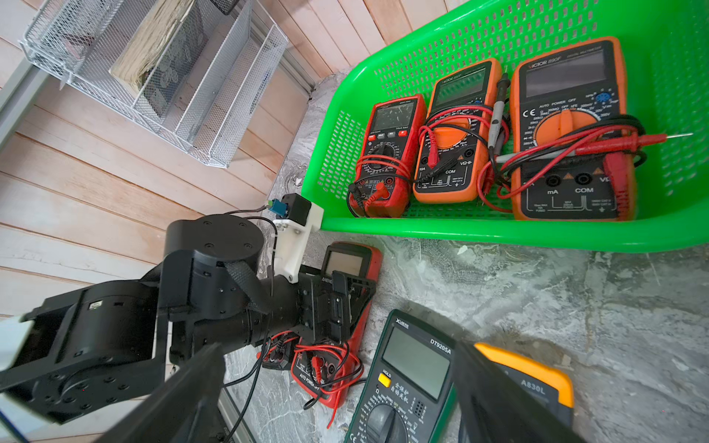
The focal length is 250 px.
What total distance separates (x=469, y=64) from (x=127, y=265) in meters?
0.726

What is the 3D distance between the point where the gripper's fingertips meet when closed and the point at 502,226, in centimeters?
15.2

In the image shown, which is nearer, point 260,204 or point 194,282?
point 194,282

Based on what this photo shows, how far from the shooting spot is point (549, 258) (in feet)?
0.768

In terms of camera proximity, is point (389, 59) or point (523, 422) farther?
point (389, 59)

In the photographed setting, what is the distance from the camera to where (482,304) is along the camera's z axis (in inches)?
10.06

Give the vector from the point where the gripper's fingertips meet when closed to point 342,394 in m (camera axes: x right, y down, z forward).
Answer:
(0.002, 0.149, 0.206)

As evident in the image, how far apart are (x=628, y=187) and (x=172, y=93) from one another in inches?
27.43

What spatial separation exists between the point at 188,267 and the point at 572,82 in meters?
0.361

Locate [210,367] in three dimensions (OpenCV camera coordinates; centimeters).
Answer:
(-4.4, 4.7, 8.5)

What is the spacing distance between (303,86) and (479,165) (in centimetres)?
63.6

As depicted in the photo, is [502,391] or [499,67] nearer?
[502,391]

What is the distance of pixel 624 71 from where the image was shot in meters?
0.213

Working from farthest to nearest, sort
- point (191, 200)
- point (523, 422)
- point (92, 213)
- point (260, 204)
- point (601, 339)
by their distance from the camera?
1. point (260, 204)
2. point (191, 200)
3. point (92, 213)
4. point (601, 339)
5. point (523, 422)

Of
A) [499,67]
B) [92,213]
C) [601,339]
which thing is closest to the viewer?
[601,339]

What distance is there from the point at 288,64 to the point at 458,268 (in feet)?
2.231

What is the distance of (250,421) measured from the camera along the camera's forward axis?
0.399m

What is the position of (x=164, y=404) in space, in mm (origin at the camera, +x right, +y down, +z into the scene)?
(-46, 45, 65)

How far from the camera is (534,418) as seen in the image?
2.40 inches

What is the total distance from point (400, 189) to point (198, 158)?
0.474m

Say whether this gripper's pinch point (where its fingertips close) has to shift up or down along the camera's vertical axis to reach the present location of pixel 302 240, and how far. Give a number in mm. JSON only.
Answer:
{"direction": "up", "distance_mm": 29}

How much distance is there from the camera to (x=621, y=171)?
0.187 m

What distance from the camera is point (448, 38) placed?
0.316 m

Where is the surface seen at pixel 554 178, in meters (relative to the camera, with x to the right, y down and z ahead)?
(0.190, -0.033, 0.219)

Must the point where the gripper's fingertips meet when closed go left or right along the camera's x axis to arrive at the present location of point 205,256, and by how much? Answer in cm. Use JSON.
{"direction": "left", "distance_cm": 9.0}

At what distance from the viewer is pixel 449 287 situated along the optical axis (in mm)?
283

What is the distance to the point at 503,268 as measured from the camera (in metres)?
0.255
